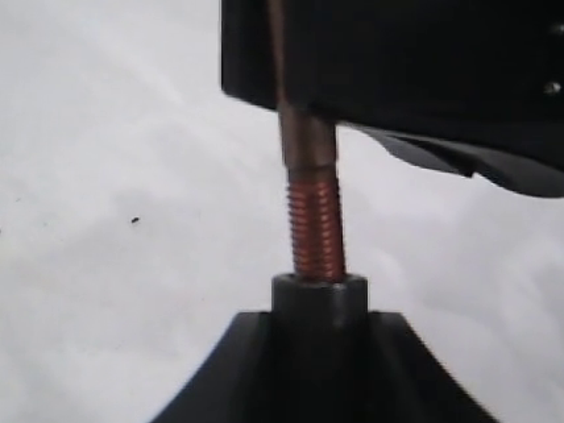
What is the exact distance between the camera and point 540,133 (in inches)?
4.37

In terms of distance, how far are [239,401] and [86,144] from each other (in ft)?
0.95

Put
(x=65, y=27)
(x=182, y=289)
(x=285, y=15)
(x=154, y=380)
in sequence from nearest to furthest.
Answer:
(x=285, y=15)
(x=154, y=380)
(x=182, y=289)
(x=65, y=27)

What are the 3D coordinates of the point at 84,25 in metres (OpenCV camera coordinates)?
(-0.131, -0.124, 0.438)

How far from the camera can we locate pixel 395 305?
35.6cm

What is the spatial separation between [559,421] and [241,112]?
264 mm

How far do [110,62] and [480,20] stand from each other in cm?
35.1

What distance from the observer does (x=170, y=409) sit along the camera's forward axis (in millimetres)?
85

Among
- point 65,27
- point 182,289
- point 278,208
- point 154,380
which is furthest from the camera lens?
point 65,27

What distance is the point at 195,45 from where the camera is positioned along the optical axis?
48.0 cm

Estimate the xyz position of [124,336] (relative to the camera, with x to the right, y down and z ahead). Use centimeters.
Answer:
(-6.5, 5.2, 27.6)

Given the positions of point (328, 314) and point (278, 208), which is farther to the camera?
point (278, 208)

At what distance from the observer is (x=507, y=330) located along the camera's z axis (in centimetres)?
38.0

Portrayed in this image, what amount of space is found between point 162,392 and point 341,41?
19.9 cm

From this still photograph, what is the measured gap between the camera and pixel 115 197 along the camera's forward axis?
332mm

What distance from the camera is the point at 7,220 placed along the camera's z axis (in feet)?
0.97

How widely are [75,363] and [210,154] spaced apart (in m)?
0.16

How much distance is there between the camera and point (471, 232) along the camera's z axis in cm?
44.3

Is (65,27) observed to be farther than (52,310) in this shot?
Yes

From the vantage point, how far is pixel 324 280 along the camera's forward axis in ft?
0.36

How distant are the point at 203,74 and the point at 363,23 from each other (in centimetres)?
36.5

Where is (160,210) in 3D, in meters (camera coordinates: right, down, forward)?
(-0.063, -0.001, 0.338)

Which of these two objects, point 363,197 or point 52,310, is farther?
point 363,197
